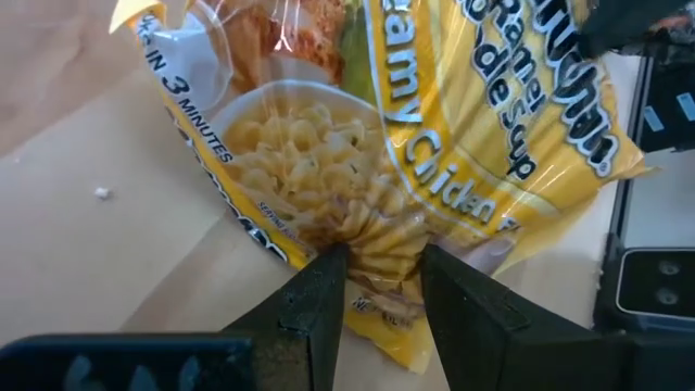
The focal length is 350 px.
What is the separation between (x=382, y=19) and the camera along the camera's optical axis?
0.080 metres

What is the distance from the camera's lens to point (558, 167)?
10.2 cm

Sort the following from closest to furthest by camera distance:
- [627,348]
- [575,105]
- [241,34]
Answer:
[627,348]
[241,34]
[575,105]

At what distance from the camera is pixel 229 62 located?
7.8cm

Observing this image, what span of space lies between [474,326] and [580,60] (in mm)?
76

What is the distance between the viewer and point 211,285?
0.092m

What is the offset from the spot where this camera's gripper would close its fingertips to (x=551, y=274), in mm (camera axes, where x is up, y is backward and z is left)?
(-19, -67, -91)

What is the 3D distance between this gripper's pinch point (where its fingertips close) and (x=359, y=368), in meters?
0.035

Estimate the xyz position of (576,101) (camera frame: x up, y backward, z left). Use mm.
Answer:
(27, -96, -62)

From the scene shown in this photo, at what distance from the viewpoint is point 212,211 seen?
0.312ft

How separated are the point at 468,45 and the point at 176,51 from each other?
0.067 metres

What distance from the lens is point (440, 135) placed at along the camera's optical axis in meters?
0.091

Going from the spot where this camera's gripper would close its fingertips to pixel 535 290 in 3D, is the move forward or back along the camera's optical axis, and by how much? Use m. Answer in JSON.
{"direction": "forward", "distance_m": 0.057}

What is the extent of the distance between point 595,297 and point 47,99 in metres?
0.251

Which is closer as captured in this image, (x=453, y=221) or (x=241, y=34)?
(x=241, y=34)

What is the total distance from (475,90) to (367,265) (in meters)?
0.056

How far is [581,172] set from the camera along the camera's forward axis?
0.334 feet

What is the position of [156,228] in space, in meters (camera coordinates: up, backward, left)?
(-0.007, -0.088, 0.048)

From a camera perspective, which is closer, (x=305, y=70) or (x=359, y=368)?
(x=305, y=70)

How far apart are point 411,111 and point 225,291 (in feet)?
0.221

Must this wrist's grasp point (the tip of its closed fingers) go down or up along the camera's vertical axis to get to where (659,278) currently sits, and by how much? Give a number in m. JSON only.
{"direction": "down", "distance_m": 0.025}

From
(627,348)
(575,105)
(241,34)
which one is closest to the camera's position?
(627,348)

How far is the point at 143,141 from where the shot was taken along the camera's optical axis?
89 mm

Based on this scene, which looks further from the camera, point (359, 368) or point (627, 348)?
point (359, 368)

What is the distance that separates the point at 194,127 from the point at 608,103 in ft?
0.361

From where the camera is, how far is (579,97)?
0.096 m

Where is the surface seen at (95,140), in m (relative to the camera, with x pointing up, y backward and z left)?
(0.014, -0.084, 0.062)
